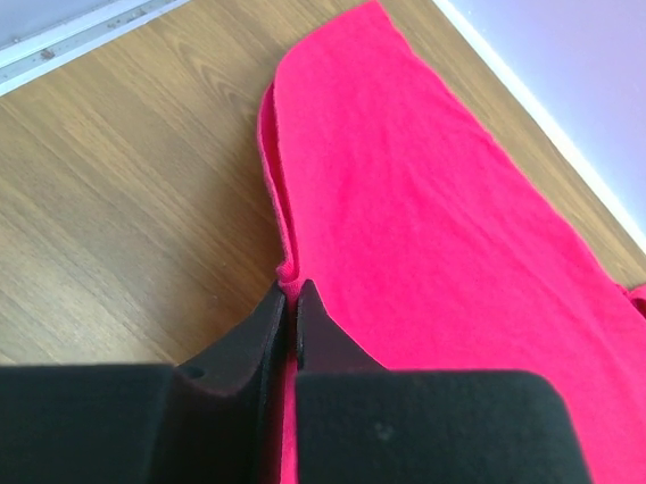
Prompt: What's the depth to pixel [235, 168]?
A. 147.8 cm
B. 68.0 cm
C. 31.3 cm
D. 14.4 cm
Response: C.

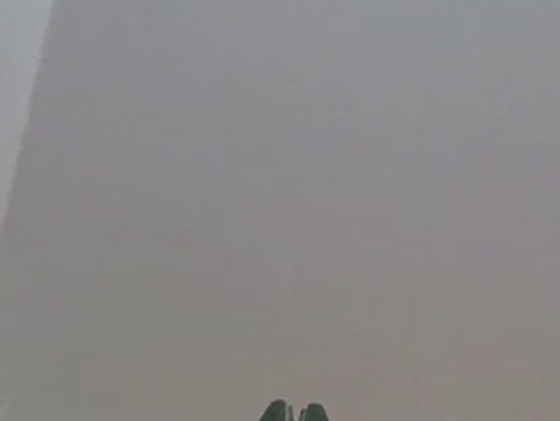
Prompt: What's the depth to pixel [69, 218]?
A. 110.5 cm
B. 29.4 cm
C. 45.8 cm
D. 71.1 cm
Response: D.

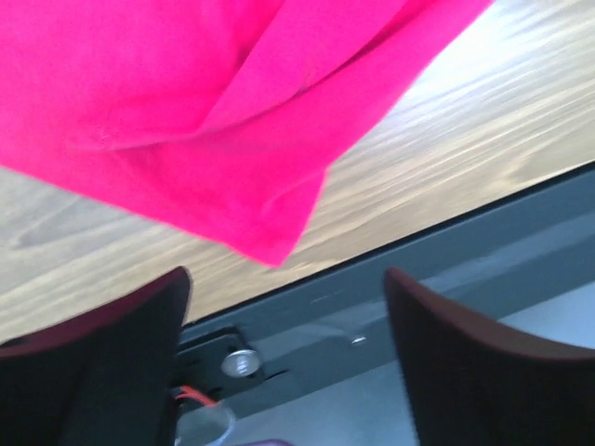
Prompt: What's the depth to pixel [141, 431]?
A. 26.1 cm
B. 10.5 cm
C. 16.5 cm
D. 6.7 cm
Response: B.

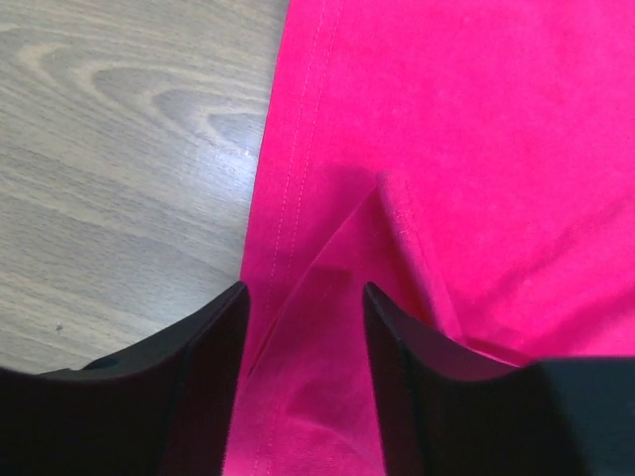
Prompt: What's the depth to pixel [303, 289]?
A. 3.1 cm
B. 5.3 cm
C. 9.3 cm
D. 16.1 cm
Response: D.

